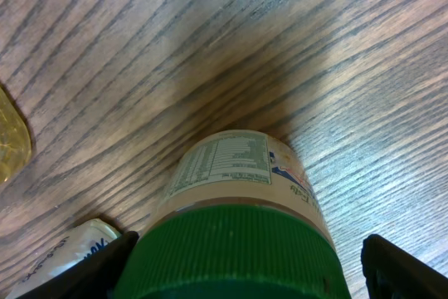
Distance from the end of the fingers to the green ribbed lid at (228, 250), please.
I estimate 4.3 centimetres.
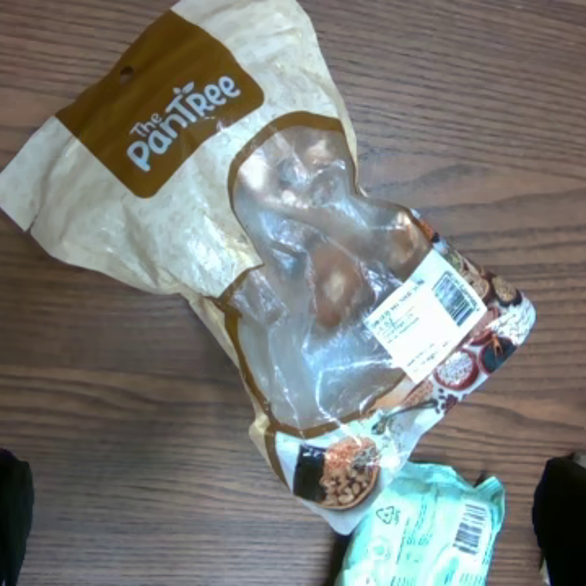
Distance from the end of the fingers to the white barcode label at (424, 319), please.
I estimate 15.4 centimetres.
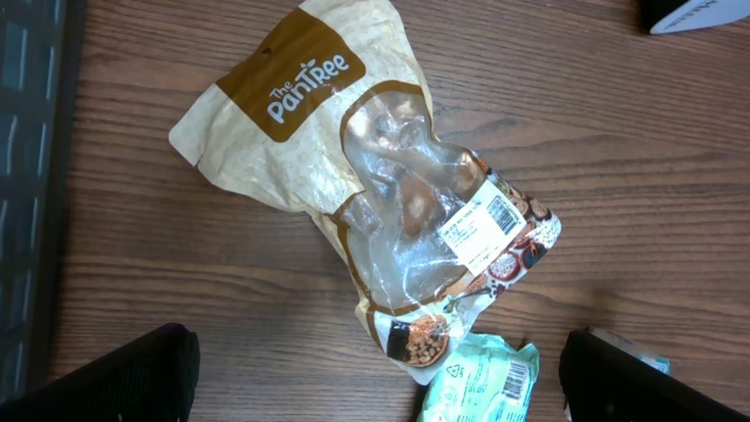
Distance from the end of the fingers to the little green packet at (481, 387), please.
I estimate 19.7 centimetres.
